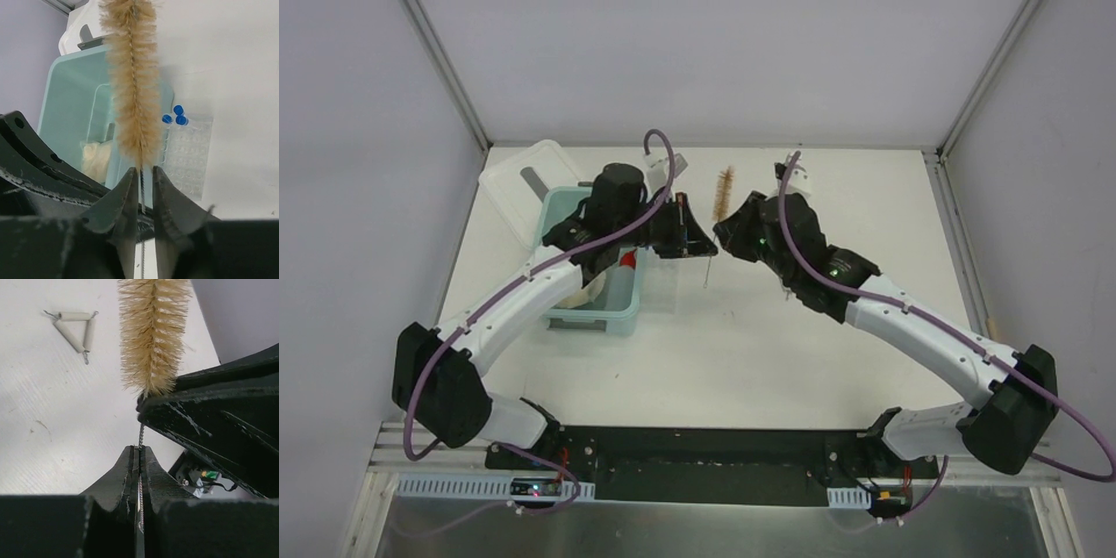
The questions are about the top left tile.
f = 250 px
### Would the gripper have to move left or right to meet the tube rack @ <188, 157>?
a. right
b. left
a

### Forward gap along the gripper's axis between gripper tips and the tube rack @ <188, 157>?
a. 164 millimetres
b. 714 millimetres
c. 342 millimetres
a

